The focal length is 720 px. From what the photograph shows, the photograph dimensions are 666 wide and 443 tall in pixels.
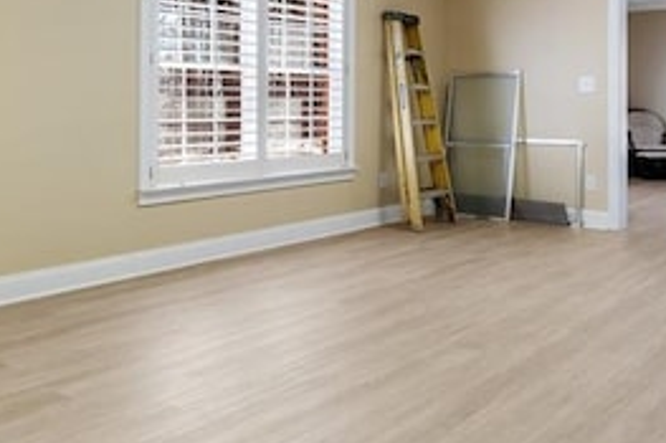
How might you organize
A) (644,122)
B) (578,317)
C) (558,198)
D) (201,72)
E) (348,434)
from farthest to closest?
(644,122)
(558,198)
(201,72)
(578,317)
(348,434)

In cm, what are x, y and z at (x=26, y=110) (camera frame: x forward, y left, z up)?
(397, 169, 63)

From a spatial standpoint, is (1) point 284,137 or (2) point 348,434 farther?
(1) point 284,137

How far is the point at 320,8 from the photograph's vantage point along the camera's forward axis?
18.5ft

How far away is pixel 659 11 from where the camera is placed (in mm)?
10358

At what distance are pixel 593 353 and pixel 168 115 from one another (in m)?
2.90

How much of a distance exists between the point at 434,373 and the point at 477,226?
3519mm

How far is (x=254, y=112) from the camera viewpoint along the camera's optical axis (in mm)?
5206

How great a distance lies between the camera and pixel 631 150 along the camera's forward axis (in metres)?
9.90

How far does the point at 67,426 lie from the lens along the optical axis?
8.53ft

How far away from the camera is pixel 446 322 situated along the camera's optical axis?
12.2ft

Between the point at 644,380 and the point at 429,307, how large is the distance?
49.0 inches

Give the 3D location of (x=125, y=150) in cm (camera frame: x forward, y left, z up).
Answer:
(446, 128, 46)

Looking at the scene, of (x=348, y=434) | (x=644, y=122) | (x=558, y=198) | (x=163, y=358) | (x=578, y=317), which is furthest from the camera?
(x=644, y=122)

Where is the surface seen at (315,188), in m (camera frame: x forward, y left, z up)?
(5.79, 0.14, 0.29)

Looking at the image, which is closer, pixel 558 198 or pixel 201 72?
pixel 201 72

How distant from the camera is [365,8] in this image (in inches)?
238

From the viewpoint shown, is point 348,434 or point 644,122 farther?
point 644,122

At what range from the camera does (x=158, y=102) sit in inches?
180

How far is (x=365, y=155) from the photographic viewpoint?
6.29m

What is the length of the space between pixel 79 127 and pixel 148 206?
68 cm

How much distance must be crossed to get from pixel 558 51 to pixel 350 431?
4722 mm

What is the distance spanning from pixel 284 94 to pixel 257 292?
180cm
